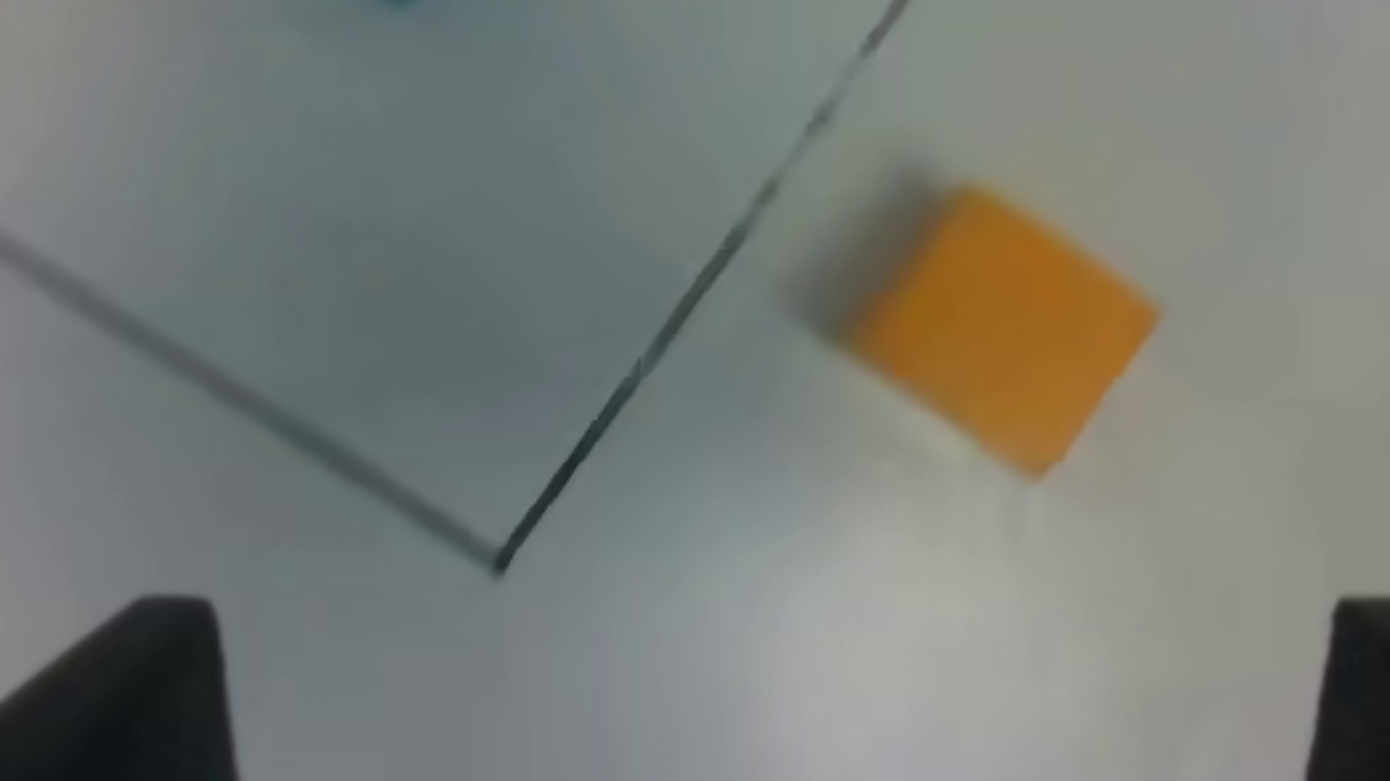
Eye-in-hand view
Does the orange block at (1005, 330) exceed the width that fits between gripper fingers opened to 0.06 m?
No.
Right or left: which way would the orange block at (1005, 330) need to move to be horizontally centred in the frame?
left
